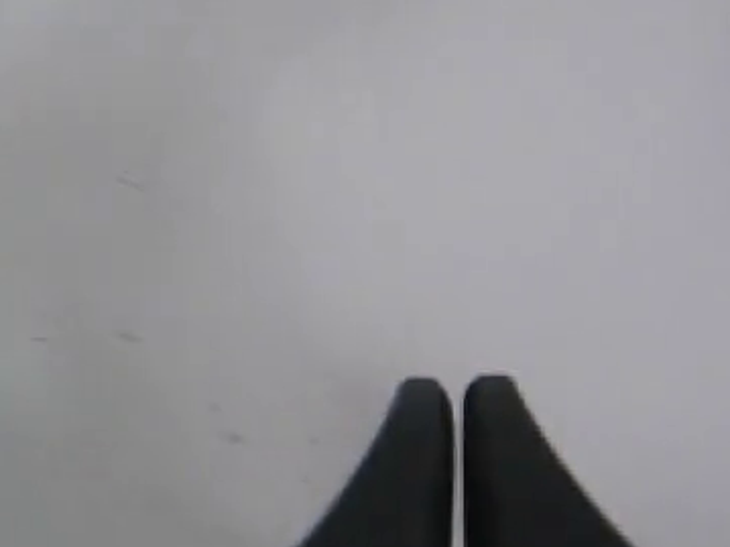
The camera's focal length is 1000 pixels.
The distance between the camera and pixel (511, 125) comes out to twenty-nine inches.
The distance between the camera and pixel (23, 216) comes out to thirty-six inches.
The distance between the camera and pixel (129, 84) comes out to thirty-four inches.
